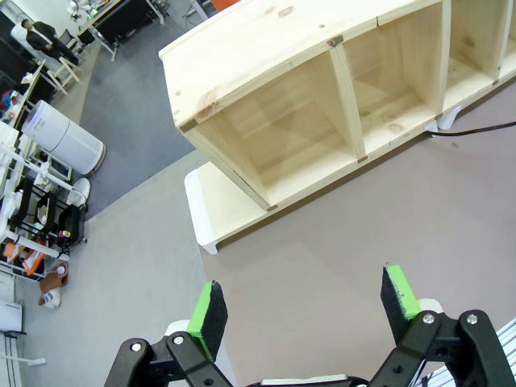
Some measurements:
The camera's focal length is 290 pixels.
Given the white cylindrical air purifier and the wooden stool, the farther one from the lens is the wooden stool.
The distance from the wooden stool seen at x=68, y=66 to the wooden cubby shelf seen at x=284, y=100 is 453.3 cm.
